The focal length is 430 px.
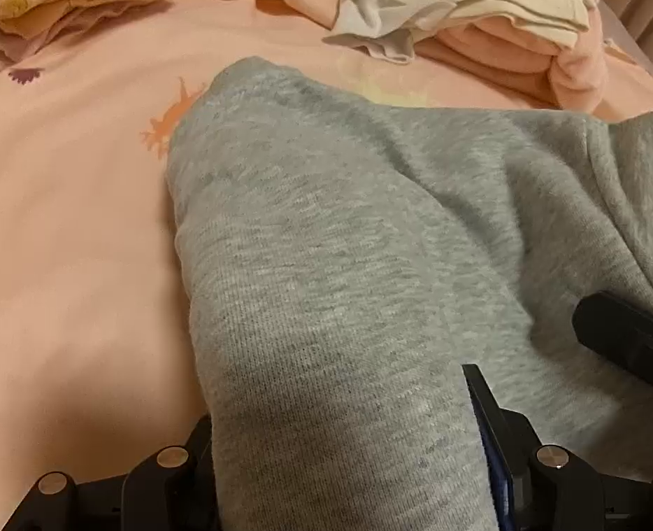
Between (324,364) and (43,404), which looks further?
(43,404)

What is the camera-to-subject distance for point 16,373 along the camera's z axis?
0.12 m

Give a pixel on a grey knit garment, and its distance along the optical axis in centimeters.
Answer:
(370, 239), 10.1 centimeters

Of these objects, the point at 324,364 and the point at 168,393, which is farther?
the point at 168,393

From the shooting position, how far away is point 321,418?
0.240 ft

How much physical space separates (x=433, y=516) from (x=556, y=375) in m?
0.09

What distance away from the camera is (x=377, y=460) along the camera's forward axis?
0.07 m

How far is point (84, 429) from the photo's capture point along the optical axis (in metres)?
0.12

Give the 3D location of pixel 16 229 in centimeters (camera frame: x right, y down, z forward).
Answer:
(-13.6, -1.6, 15.2)

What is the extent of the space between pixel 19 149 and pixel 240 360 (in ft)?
0.61

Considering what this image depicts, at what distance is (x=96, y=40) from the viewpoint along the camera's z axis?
0.24 meters

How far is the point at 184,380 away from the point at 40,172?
127mm

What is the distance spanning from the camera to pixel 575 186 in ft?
0.45

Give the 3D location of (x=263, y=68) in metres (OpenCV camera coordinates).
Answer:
(-0.030, -0.088, 0.179)

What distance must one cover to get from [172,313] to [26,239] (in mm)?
75

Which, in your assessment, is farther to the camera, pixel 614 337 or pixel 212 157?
pixel 212 157

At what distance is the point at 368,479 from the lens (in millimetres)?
67

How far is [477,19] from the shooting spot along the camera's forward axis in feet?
1.07
